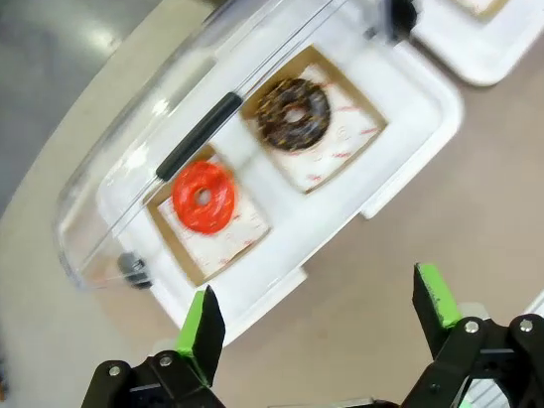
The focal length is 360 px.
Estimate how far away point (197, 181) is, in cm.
44.5
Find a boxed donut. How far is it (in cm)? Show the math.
Position in the image: (309, 160)
Edge pixels: (272, 75), (349, 163)
Span in the image = √((349 − 272)² + (163 − 75)²) = 117 px
Real span ≈ 14.5 cm
Depth = focal length × real span ÷ span in the image = 360 × 14.5 ÷ 117 = 44.6 cm
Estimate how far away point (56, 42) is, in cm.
177.9
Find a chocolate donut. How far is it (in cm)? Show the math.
Position in the image: (294, 110)
Edge pixels: (258, 121), (329, 108)
Span in the image = √((329 − 258)² + (121 − 108)²) = 72 px
Real span ≈ 8.9 cm
Depth = focal length × real span ÷ span in the image = 360 × 8.9 ÷ 72 = 44.5 cm
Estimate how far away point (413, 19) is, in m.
0.377
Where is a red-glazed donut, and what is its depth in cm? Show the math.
Position in the image: (204, 179)
Edge pixels: (193, 229), (215, 163)
Span in the image = √((215 − 193)² + (229 − 163)²) = 70 px
Real span ≈ 8.8 cm
Depth = focal length × real span ÷ span in the image = 360 × 8.8 ÷ 70 = 45.3 cm
